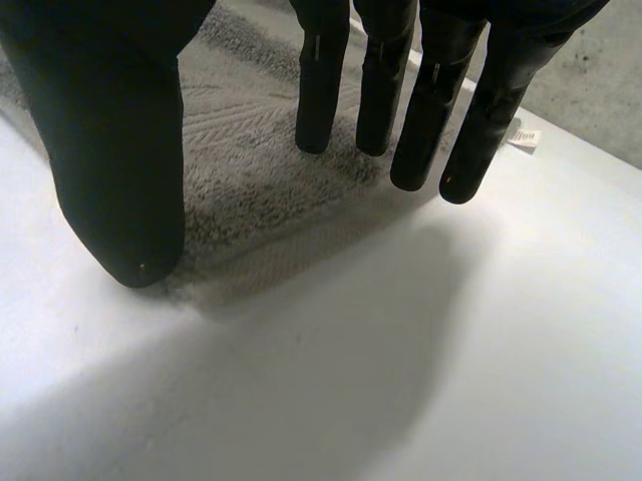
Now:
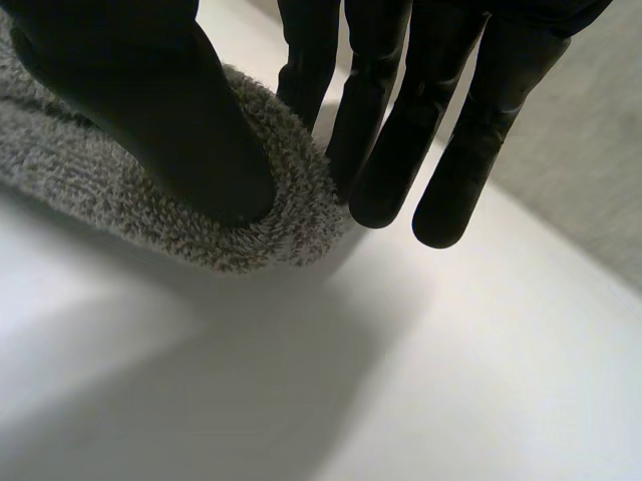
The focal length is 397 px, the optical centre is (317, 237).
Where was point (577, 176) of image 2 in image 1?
out of view
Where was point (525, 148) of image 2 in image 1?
[626, 69]
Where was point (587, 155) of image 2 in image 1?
out of view
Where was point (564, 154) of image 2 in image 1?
out of view
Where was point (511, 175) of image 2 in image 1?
[609, 107]
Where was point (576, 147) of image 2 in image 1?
out of view
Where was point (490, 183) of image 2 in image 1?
[580, 121]
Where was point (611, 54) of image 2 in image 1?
out of view
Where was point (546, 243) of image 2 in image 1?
out of view
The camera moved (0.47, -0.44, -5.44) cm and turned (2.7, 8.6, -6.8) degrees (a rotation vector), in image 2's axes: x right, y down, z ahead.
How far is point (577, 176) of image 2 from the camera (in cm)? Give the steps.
Match in image 1: out of view, so can't triangulate
Depth ≈ 52.7 cm
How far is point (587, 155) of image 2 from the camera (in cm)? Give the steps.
Match in image 1: out of view, so can't triangulate
Depth ≈ 51.6 cm
